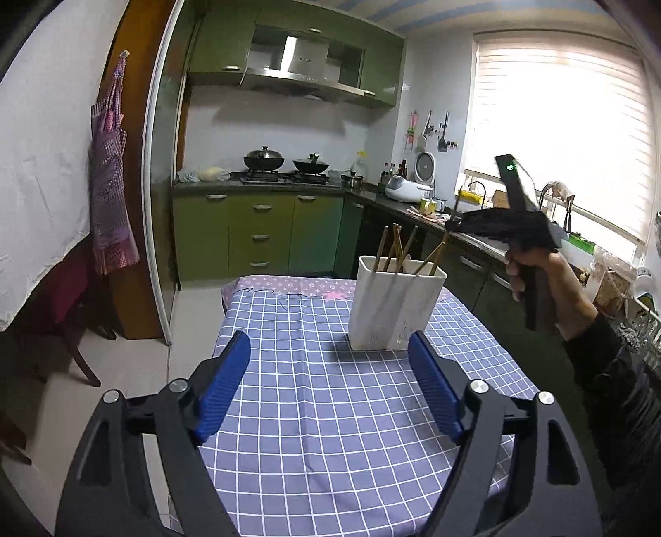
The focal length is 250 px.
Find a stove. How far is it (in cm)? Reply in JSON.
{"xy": [285, 176], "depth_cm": 197.9}
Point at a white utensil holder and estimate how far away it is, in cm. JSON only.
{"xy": [396, 305], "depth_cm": 39.8}
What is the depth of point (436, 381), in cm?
8.6
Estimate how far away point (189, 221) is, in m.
1.532
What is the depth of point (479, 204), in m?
1.420
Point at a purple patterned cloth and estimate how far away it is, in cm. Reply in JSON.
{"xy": [281, 284], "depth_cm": 61.5}
